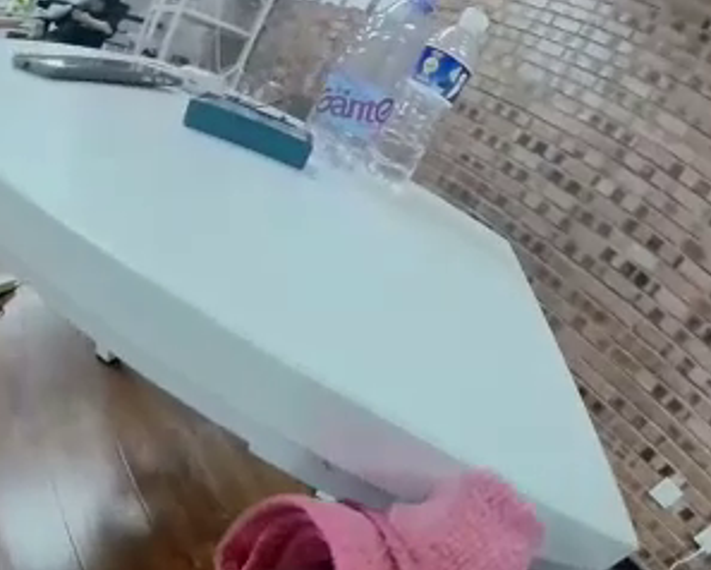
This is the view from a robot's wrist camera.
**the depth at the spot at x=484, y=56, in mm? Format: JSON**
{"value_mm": 1407}

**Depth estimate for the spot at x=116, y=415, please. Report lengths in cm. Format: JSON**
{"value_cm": 80.1}

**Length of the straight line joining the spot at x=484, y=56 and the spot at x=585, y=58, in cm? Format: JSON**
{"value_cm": 41.6}

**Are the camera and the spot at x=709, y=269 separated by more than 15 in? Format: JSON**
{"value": true}

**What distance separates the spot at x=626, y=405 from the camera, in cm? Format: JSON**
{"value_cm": 96.1}

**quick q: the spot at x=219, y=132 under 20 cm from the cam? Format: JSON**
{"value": false}

